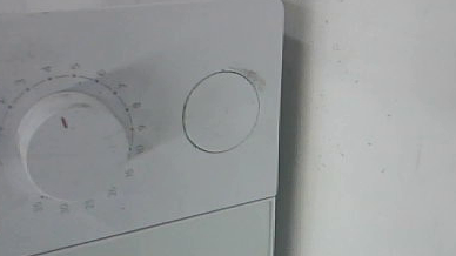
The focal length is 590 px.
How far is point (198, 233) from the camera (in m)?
0.258
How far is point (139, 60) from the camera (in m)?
0.216
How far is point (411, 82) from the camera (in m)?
0.200
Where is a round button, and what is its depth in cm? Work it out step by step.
Pixel: (221, 109)
Opposite edges: (221, 72), (221, 152)
Size in the image = 152 - 72 = 80 px
Real size ~ 3.4 cm
Depth = focal length * real size / size in the image = 590 * 3.4 / 80 = 25.1 cm
